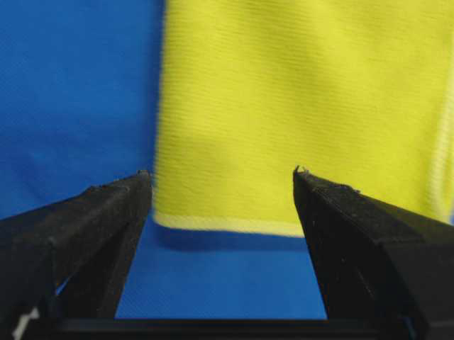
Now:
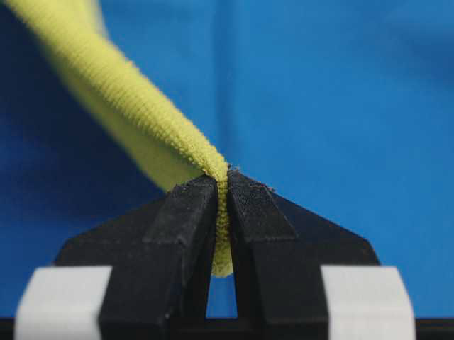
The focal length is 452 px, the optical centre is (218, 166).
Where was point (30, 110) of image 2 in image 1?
out of view
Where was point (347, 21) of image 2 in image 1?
out of view
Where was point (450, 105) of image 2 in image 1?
out of view
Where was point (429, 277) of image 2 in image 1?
out of view
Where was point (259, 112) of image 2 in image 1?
out of view
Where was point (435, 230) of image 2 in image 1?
out of view
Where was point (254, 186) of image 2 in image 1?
on the gripper
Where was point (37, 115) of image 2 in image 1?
out of view
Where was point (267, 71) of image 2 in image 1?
out of view
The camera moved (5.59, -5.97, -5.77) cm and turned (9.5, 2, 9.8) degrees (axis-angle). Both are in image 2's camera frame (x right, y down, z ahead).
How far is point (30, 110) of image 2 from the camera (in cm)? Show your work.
Match in image 1: out of view, so can't triangulate
Estimated depth ≈ 27.0 cm
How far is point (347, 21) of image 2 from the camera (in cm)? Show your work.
Match in image 1: out of view, so can't triangulate
Estimated depth ≈ 31.0 cm
